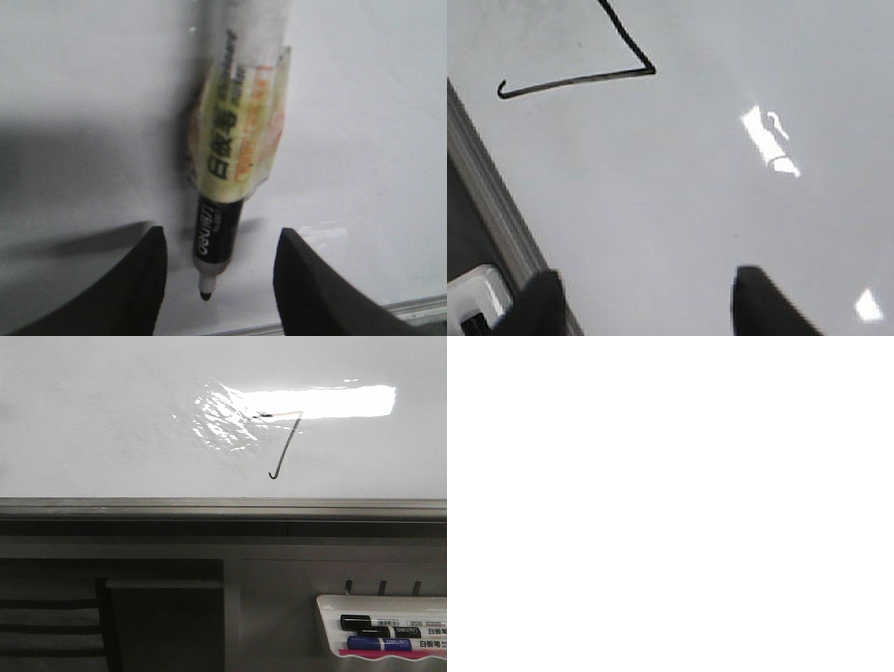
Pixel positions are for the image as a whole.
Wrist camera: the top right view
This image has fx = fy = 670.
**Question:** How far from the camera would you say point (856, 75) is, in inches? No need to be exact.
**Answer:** In camera coordinates, point (856, 75) has a depth of 11 in.

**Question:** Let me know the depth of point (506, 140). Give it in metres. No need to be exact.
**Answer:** Looking through the camera, point (506, 140) is about 0.33 m away.

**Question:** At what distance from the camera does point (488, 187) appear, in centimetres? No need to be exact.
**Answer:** The camera sees point (488, 187) at a depth of 34 cm.

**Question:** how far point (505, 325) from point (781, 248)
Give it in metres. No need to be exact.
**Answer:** Measured point to point, point (505, 325) and point (781, 248) are 0.22 m apart.

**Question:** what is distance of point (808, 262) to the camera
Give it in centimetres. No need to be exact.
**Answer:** Measured from the camera, point (808, 262) is 30 cm away.

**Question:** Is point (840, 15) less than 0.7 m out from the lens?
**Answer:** Yes

